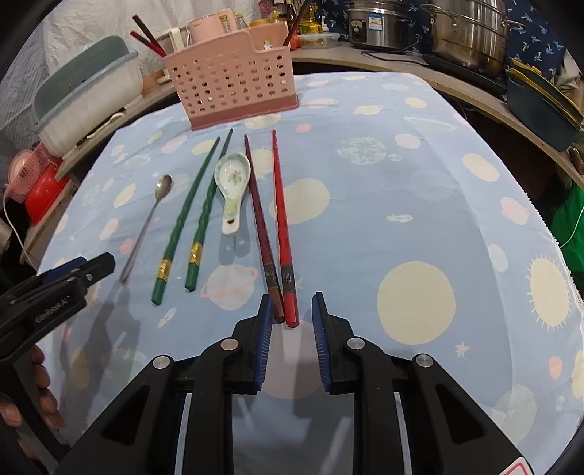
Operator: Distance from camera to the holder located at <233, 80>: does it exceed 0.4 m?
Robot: No
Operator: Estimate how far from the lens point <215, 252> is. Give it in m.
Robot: About 0.17 m
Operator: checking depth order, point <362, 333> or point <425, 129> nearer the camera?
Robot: Point <362, 333>
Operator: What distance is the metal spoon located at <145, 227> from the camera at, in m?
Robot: About 0.21 m
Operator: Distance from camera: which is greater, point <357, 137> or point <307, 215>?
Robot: Point <357, 137>
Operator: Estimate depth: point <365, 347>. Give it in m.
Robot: About 0.07 m
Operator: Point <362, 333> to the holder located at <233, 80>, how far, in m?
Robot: About 0.34 m
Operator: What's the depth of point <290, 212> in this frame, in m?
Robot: About 0.18 m
